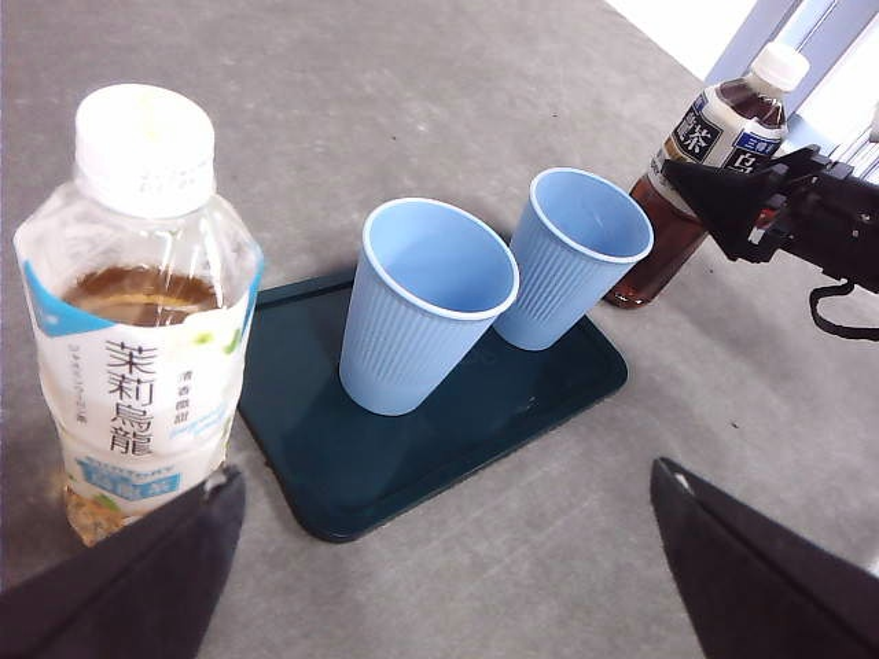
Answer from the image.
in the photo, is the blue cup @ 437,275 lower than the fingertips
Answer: no
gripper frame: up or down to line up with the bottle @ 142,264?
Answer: up
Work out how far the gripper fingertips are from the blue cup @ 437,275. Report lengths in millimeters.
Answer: 250 mm
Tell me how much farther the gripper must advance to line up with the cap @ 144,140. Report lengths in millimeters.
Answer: 47 mm
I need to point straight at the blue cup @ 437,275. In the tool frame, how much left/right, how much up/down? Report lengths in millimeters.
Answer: left: 8 mm, down: 26 mm
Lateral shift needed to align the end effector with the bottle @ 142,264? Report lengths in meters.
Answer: left: 0.080 m
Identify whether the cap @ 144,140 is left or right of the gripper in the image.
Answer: left
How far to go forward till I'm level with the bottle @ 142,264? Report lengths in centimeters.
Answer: 5.2 cm
